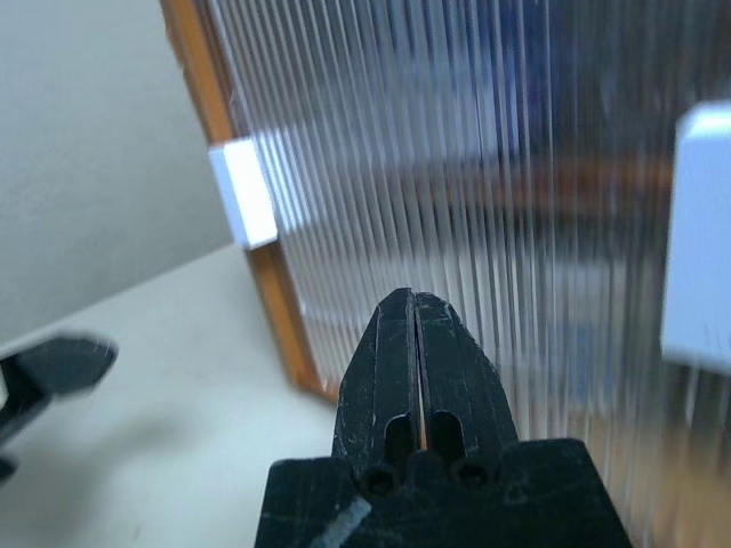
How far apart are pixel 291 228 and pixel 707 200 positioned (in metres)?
0.180

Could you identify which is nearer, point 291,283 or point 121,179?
point 291,283

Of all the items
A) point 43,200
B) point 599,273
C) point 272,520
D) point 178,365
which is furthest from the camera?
point 43,200

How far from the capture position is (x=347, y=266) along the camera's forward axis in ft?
0.713

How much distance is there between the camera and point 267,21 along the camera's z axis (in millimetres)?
184

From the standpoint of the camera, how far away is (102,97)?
567 millimetres

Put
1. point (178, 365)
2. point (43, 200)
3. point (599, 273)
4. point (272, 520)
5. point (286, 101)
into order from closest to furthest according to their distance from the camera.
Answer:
point (272, 520)
point (599, 273)
point (286, 101)
point (178, 365)
point (43, 200)

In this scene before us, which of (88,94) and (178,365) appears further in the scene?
(88,94)

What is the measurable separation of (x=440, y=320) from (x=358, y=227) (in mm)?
117

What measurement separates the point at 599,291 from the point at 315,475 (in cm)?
11.6

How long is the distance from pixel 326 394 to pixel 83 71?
524 millimetres

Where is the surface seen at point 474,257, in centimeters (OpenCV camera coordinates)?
(4.2, -0.6, 16.6)

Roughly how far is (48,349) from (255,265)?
0.108 metres

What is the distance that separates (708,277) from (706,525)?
0.354ft

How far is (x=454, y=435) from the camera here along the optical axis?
2.73 inches

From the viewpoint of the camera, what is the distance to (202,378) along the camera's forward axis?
0.339 meters

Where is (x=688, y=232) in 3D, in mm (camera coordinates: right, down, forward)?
(67, -8, 91)

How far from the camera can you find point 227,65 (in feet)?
0.706

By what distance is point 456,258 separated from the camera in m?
0.172

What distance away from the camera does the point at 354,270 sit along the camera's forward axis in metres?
0.215

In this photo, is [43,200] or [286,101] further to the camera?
[43,200]

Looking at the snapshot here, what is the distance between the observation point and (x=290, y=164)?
0.214 metres

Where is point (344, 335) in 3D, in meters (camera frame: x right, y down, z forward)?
(-0.009, 0.034, 0.243)
